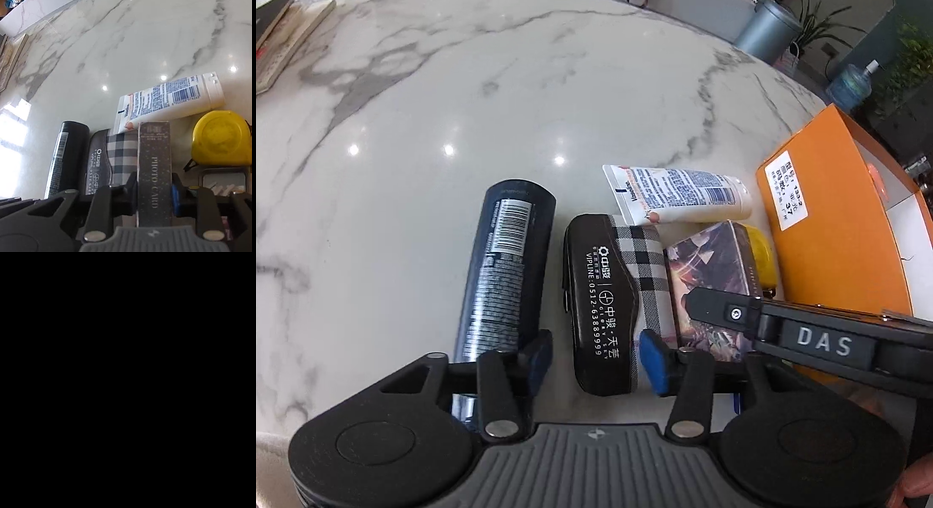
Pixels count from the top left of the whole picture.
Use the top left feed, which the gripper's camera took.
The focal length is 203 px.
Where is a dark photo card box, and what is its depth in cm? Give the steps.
Position in the image: (154, 164)
Opposite edges: (137, 174), (171, 174)
Size in the image = 171 − 137 = 34 px
Real size ≈ 2.1 cm
Depth = focal length × real size ÷ size in the image = 203 × 2.1 ÷ 34 = 12.5 cm
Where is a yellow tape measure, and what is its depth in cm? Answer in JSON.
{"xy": [222, 138], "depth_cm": 16.5}
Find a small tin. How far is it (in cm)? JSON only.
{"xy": [224, 181], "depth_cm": 16.4}
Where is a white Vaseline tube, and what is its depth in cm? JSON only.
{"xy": [172, 103], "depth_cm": 18.9}
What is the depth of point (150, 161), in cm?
12.4
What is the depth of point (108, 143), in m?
0.201
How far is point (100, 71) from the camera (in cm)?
28.2
